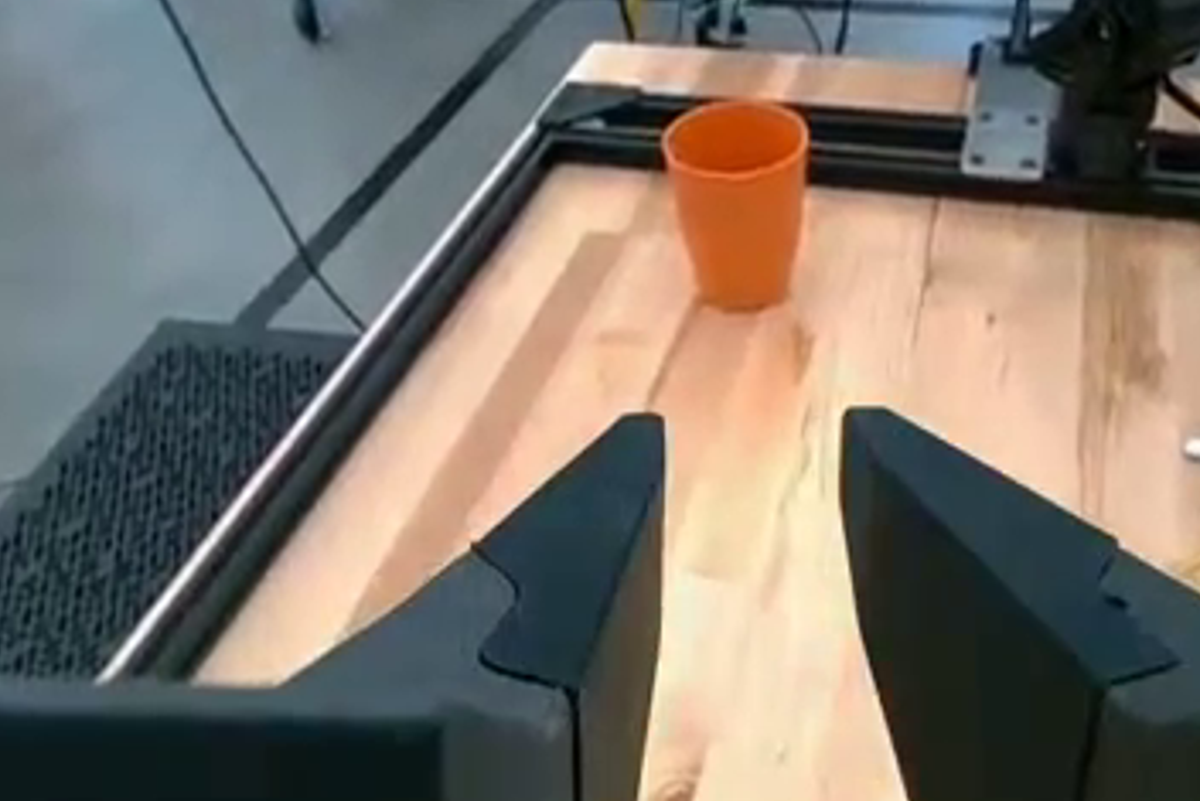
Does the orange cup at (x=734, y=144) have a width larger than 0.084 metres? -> No.
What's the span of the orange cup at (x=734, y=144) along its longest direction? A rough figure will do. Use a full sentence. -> The physical length of the orange cup at (x=734, y=144) comes to roughly 0.12 metres.
